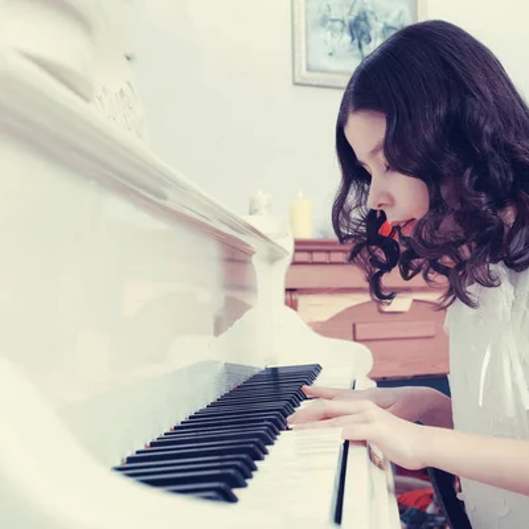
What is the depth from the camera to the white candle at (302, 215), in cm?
226.0
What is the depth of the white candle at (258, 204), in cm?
194.2
